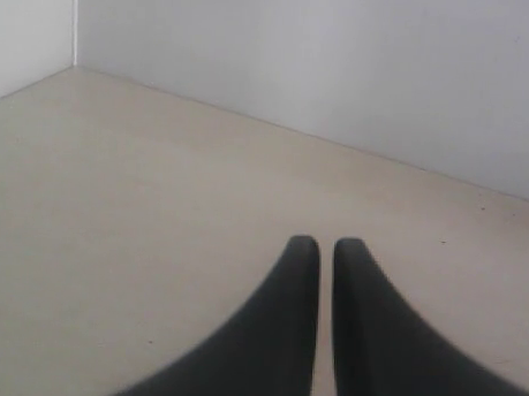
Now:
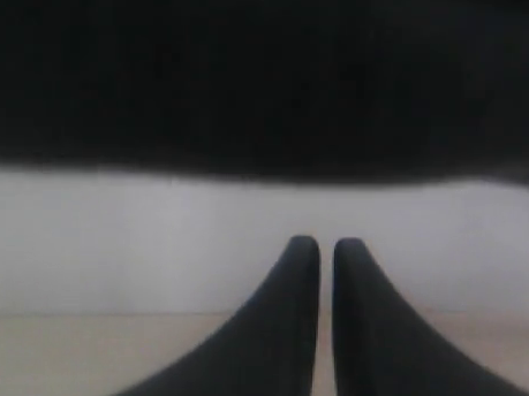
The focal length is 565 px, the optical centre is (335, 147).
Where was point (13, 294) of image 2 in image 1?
[140, 62]
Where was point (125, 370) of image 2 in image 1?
[233, 165]
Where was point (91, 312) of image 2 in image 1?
[209, 103]
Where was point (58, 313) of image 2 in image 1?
[178, 94]
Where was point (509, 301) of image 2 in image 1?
out of view
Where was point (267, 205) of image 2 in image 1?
[415, 43]
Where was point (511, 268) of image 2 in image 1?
out of view
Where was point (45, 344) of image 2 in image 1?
[162, 119]
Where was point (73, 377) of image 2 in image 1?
[184, 156]
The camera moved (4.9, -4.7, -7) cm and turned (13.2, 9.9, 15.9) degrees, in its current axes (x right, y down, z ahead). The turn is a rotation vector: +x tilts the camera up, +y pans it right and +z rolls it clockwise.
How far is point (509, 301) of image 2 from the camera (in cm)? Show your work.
Same point in image 1: out of view, so can't triangulate
Depth by eye: about 74.0 cm
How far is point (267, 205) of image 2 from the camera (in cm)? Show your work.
Same point in image 1: (415, 43)
Lens distortion: small
Without the rotation = (415, 43) rotated by (-13.2, -9.9, -15.9) degrees = (304, 169)
Disparity in x = 304 - 267 = 37 px
Pixels from centre = 304 - 335 = -31 px
Depth = (focal length * move right - pixels from centre * move ahead) / disparity = (565 * 4.9 - (-31) * (-7)) / 37 = (2768.5 - 217) / 37 = 2551.5 / 37 = 69.0 cm
